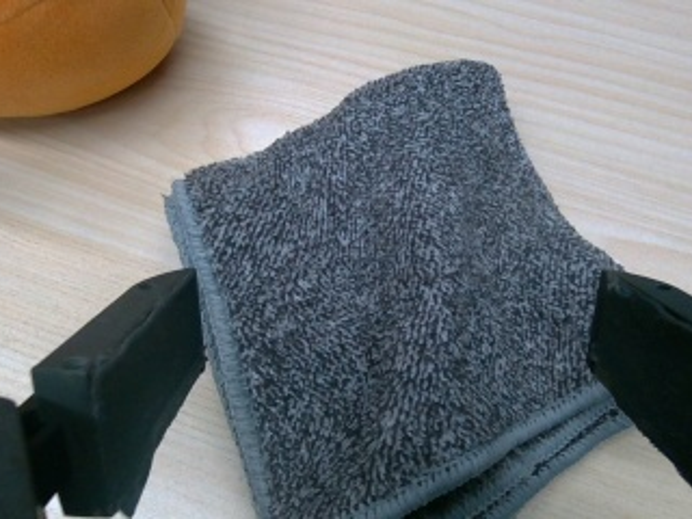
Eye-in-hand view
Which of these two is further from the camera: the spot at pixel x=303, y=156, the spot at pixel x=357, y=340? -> spot at pixel x=303, y=156
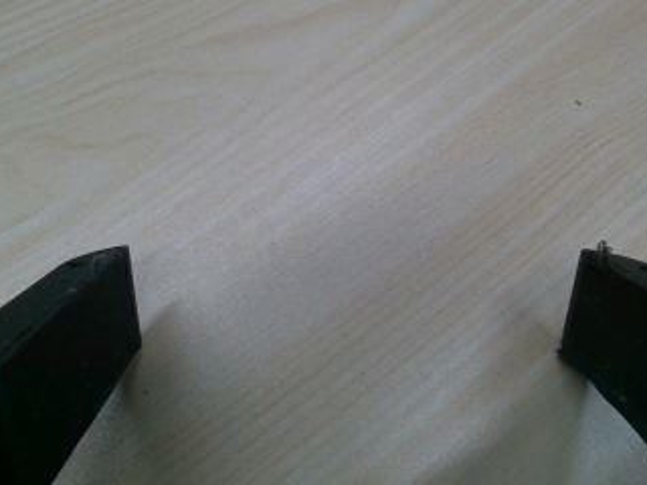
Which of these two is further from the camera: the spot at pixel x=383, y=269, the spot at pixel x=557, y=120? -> spot at pixel x=557, y=120
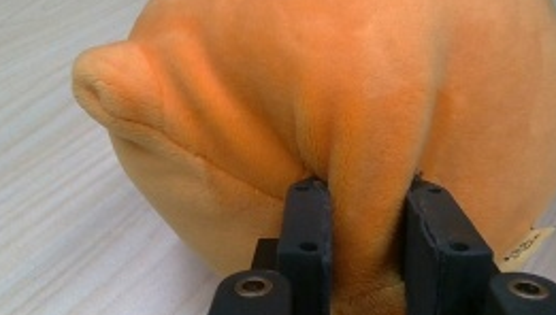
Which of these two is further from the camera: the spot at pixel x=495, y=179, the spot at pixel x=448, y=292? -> spot at pixel x=495, y=179
